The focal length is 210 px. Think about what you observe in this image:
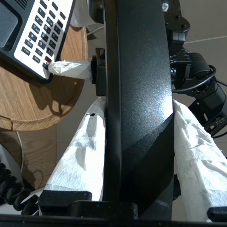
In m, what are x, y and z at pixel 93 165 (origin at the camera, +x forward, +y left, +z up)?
(0.073, 0.007, -0.019)

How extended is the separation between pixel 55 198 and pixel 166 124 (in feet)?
0.19

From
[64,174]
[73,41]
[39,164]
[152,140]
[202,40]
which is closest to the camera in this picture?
[64,174]

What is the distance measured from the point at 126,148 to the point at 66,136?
1244mm

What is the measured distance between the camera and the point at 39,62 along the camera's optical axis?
34.4cm

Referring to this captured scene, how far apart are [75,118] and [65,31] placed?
90.0 centimetres

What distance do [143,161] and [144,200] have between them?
1.8cm

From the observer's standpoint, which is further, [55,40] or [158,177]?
[55,40]

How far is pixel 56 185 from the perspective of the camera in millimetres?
66

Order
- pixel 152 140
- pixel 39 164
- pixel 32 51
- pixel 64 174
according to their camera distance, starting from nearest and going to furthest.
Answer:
pixel 64 174 → pixel 152 140 → pixel 32 51 → pixel 39 164

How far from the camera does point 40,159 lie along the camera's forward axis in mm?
1231

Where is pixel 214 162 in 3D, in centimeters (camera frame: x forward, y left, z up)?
(7.0, -3.5, -1.7)

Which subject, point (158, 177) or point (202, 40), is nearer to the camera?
point (158, 177)

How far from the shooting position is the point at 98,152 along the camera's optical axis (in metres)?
0.08

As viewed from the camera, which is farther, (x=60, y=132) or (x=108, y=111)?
(x=60, y=132)

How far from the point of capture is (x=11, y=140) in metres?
1.04

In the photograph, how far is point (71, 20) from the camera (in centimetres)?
47.8

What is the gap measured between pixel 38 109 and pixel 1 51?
12.9cm

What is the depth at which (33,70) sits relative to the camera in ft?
1.09

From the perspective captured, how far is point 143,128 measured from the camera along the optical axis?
0.308 feet

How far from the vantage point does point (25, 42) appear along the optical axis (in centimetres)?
31.4

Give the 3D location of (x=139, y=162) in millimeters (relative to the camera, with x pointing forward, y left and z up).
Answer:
(93, -12, -22)

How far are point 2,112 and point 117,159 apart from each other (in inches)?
11.07
